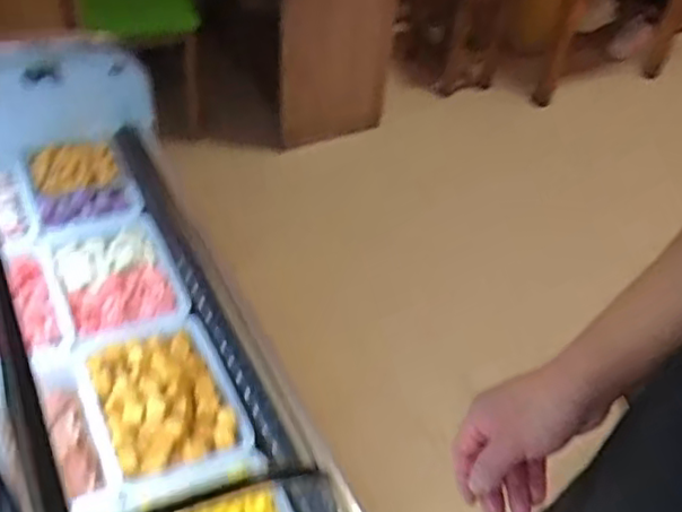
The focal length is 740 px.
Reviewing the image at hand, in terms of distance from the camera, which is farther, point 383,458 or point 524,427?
point 383,458

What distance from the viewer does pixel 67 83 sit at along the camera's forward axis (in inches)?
50.37

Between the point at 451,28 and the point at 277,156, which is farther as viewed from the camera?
the point at 451,28

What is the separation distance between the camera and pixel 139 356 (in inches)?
39.95

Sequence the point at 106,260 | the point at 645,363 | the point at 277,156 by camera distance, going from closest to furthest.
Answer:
the point at 645,363 → the point at 106,260 → the point at 277,156

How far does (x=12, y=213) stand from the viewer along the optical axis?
126.9 centimetres

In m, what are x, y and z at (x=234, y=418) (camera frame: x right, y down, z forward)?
(-0.141, 0.214, 0.970)

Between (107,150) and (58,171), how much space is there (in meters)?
0.11

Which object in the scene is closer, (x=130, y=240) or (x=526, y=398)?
(x=526, y=398)

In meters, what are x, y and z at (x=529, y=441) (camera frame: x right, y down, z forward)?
(0.139, 0.138, 0.567)

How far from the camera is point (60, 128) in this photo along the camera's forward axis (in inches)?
52.27

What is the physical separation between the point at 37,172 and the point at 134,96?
0.24 m

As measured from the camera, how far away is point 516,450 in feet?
1.88

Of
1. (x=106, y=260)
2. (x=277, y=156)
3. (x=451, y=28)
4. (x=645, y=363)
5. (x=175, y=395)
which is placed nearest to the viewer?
(x=645, y=363)

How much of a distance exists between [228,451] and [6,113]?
0.74 metres

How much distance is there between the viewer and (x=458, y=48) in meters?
2.73

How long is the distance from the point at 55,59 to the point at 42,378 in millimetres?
578

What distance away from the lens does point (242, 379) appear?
81.8cm

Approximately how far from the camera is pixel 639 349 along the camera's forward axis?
1.793 ft

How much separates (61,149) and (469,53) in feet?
5.99

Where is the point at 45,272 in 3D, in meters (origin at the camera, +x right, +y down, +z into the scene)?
(-0.475, 0.028, 1.150)

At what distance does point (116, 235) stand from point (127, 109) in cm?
29.3

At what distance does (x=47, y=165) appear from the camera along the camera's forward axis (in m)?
1.35
